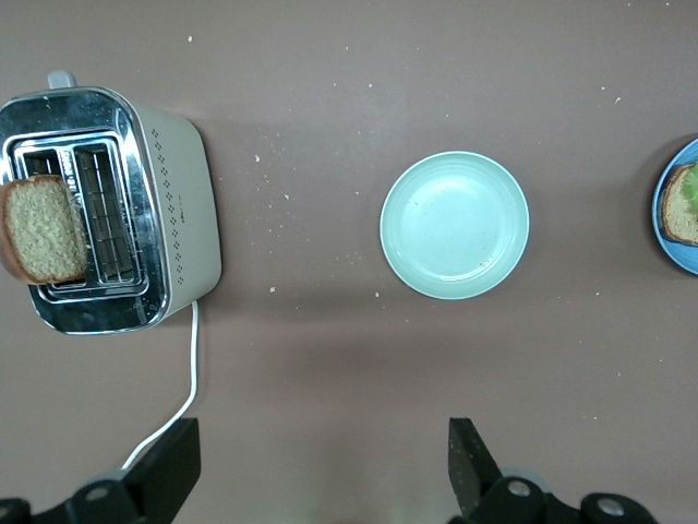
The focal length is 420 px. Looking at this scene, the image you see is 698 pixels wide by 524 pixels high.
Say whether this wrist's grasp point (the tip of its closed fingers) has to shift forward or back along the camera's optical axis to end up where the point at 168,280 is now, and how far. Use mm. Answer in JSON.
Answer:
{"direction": "forward", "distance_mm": 276}

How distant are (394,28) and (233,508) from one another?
75.6cm

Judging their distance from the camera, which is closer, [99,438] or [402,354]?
[402,354]

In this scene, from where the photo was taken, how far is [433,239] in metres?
0.585

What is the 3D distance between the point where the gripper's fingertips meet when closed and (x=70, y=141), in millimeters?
405

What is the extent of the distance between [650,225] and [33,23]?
878mm

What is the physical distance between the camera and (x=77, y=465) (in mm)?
680

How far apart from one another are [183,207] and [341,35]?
0.994 feet

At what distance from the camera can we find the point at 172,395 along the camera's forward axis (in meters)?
0.651

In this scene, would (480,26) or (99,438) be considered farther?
(99,438)

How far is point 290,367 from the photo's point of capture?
2.081ft

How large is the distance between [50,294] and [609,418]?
750 millimetres

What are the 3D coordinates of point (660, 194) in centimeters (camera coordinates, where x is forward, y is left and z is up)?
(55.7, -41.0, 9.5)

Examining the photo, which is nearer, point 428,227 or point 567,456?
point 428,227

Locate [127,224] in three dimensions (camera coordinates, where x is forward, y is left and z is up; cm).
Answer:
(42.0, 22.5, 4.2)

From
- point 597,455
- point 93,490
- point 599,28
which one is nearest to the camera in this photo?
point 93,490

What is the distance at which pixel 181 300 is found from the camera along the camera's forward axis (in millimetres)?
477

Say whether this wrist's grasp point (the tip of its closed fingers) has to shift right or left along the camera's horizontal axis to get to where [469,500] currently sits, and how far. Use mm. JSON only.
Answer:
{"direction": "right", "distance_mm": 44}

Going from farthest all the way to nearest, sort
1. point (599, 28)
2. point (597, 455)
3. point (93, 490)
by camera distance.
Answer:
point (597, 455) > point (599, 28) > point (93, 490)

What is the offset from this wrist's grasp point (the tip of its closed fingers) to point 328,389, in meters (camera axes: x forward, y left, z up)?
(0.473, 0.025, -0.122)

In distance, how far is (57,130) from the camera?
406 millimetres

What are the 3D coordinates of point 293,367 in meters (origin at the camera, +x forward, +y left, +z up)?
(0.634, 0.088, -0.151)

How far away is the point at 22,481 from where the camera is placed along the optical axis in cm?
69.0

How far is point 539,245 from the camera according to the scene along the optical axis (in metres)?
0.587

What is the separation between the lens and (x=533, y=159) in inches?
22.33

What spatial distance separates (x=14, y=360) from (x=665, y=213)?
3.180ft

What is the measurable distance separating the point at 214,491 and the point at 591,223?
0.704 metres
